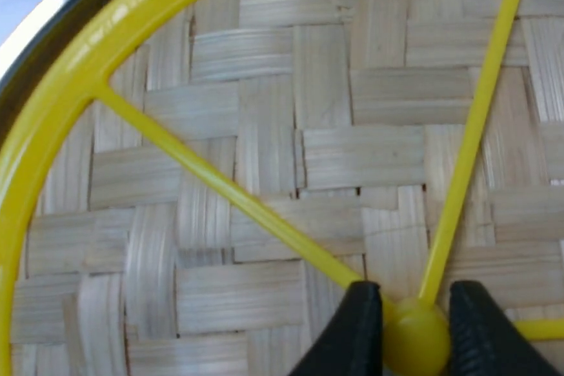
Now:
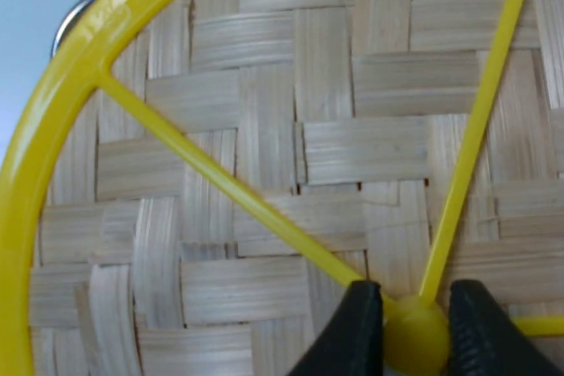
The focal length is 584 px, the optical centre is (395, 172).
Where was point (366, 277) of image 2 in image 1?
moved
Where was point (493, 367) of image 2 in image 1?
on the gripper
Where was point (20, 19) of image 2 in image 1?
out of view
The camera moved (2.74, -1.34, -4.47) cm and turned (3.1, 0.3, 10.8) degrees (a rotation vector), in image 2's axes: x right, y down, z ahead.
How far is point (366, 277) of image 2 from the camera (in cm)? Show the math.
Same point in image 1: it moved, so can't triangulate
Depth ≈ 11.8 cm
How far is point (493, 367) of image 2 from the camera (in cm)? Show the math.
Same point in image 1: it moves with the camera, so can't triangulate
Depth ≈ 8.2 cm
